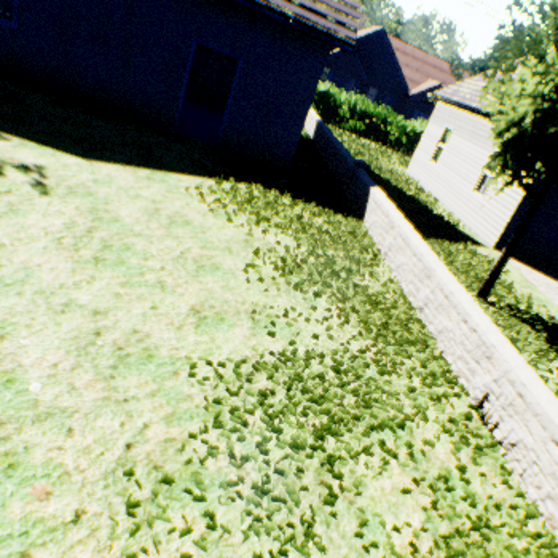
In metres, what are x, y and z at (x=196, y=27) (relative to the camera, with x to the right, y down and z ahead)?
(-1.93, -5.84, 13.44)

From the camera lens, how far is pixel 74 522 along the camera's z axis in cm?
303

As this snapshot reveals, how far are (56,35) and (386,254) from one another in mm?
9450

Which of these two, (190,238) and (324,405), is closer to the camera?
(324,405)

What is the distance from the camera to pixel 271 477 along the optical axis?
3930mm

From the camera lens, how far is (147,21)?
43.8 ft

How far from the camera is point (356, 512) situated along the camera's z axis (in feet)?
12.7

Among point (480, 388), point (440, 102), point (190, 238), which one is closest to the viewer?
point (480, 388)

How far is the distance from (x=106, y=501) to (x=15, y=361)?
1.61m

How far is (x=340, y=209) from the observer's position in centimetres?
1323

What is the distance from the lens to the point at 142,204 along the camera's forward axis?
8.62 m

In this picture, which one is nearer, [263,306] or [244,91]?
[263,306]

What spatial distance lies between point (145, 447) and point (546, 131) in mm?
8314

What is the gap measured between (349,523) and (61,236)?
4.92m

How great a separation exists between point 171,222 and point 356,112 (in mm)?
26543

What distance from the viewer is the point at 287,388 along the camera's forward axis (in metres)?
5.13

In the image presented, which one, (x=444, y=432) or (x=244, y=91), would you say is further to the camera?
(x=244, y=91)

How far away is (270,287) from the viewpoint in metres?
7.38

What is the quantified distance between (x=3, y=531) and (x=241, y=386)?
7.94 ft

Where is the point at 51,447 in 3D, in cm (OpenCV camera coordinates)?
(-160, 120, 352)

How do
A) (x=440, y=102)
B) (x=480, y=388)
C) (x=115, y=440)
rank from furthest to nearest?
(x=440, y=102) > (x=480, y=388) > (x=115, y=440)

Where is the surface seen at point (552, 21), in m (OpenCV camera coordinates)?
(4.73, -4.33, 9.45)

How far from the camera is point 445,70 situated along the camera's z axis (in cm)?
6182
